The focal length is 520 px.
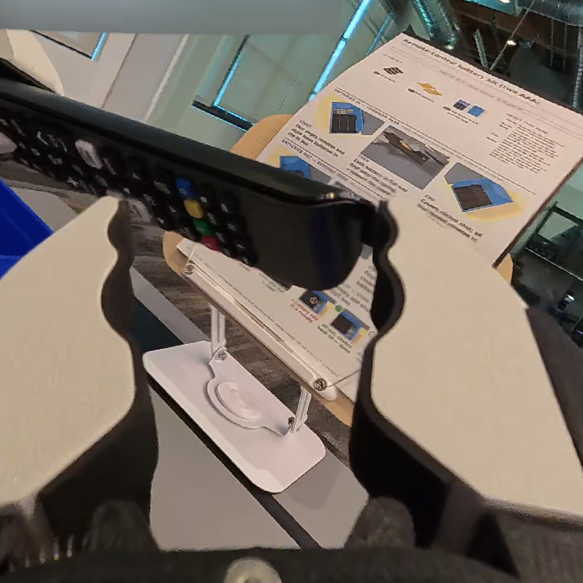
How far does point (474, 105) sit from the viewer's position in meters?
0.607

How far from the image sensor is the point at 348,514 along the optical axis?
0.614 m

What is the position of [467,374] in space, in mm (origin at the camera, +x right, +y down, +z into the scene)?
(26, 11, 82)

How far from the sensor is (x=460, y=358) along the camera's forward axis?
0.084m

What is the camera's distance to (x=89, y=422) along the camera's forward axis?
0.072 metres

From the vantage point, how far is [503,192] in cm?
54.2

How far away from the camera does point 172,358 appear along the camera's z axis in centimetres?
66.9

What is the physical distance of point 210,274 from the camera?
1.894 feet

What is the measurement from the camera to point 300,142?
23.61 inches

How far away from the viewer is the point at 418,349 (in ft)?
0.282

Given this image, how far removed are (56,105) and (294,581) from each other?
0.152m

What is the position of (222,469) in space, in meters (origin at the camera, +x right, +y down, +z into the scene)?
(-0.072, 0.176, 0.557)

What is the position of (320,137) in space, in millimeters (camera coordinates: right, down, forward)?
(33, -184, 596)
